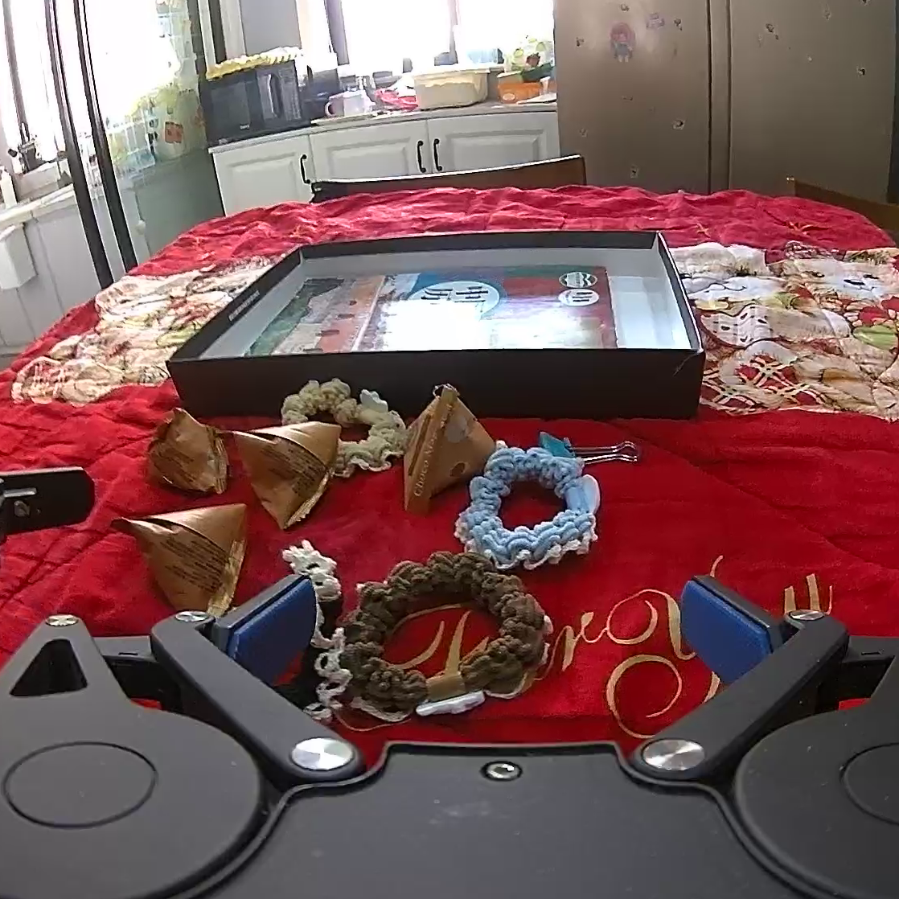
Prompt: If I nudge the pale green scrunchie seen at x=318, y=398 away from the blue scrunchie seen at x=511, y=547, which way does it travel in the photo, right or left?
Response: left

Prompt: After a quarter turn to the left, which edge would the shallow black box seen at x=626, y=379 be closer to, the bottom or top?
Response: top

Prompt: If I put my fingers on the right side of the blue scrunchie seen at x=511, y=547, from the camera's view, are they between the blue scrunchie seen at x=511, y=547 and the pale green scrunchie seen at x=318, y=398?
Response: no

Prompt: Suppose two copies of the shallow black box seen at x=626, y=379 slid sideways at the same speed in opposite directions. Which way, right or left, is the one that exits the photo last going?
Response: left

Prompt: Turn the image upside down: which of the brown scrunchie seen at x=453, y=576 or the pale green scrunchie seen at x=318, y=398 would now appear higher?
Response: the brown scrunchie

